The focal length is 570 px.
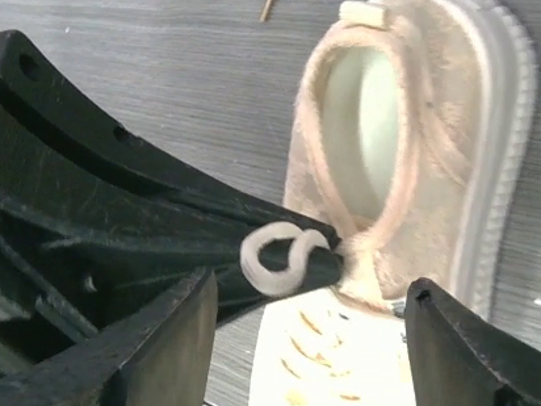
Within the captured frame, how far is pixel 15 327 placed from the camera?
0.539 ft

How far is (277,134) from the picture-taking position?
0.297 m

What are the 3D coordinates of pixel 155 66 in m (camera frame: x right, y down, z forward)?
(-0.066, -0.080, 0.343)

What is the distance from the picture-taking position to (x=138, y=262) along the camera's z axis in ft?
0.575

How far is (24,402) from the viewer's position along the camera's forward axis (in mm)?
70

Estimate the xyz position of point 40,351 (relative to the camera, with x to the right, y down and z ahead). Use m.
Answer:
(-0.068, 0.044, 0.173)

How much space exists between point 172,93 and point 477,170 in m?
0.199

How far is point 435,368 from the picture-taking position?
0.111m

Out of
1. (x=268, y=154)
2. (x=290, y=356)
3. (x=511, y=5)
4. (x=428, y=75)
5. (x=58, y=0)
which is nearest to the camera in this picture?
(x=428, y=75)

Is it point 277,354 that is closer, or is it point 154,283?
point 154,283

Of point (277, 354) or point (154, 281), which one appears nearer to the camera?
point (154, 281)

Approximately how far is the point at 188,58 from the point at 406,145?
0.610 ft

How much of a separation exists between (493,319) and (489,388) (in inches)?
7.10

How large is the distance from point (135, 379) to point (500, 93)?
6.23 inches

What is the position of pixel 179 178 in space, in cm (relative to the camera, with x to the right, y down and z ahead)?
(-2.7, -0.8, 17.8)

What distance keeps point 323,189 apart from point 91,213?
0.086 metres

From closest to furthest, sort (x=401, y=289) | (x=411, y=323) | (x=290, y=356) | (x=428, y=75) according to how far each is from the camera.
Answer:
(x=411, y=323)
(x=428, y=75)
(x=401, y=289)
(x=290, y=356)

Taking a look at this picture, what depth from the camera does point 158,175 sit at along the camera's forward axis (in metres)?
0.174

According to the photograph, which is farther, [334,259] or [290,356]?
[290,356]

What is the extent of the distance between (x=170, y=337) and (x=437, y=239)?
0.376ft

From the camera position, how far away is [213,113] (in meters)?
0.321

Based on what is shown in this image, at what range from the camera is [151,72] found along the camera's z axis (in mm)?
345

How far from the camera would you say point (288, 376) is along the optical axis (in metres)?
0.250
